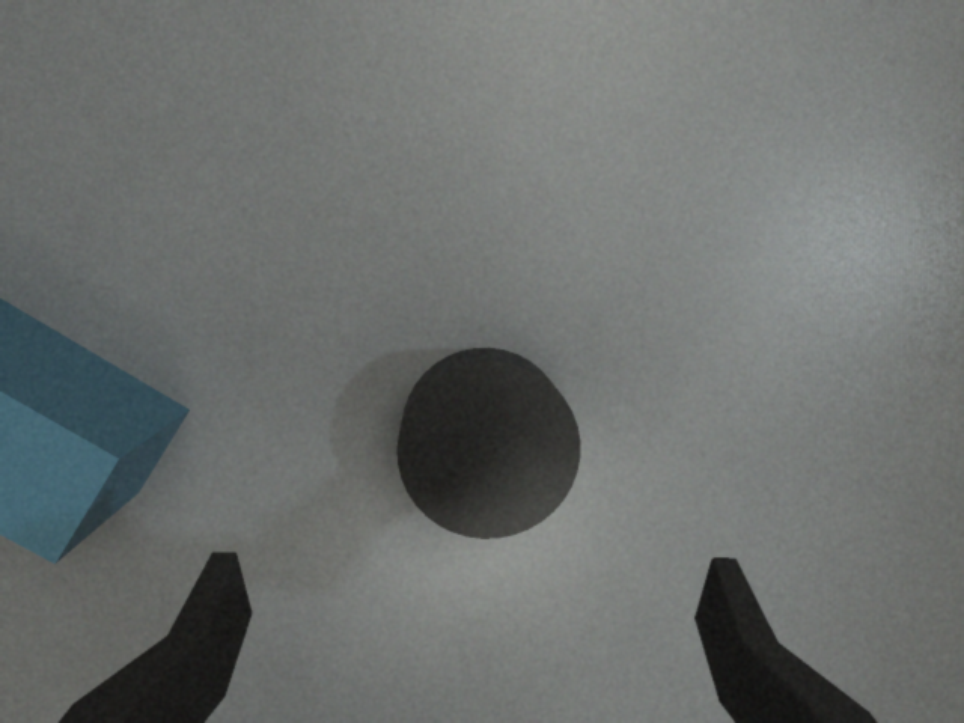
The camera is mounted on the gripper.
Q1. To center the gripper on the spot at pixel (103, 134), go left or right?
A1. Left

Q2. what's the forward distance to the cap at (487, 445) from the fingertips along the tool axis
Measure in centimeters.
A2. Approximately 5.8 centimeters

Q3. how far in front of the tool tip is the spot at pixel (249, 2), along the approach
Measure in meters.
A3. Approximately 0.129 meters

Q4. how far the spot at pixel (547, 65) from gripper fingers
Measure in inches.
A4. Approximately 6.0 inches

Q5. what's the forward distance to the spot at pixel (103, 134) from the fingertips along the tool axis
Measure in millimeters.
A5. Approximately 112 millimeters

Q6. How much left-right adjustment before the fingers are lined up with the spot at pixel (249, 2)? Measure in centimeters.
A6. Left: 6.6 centimeters

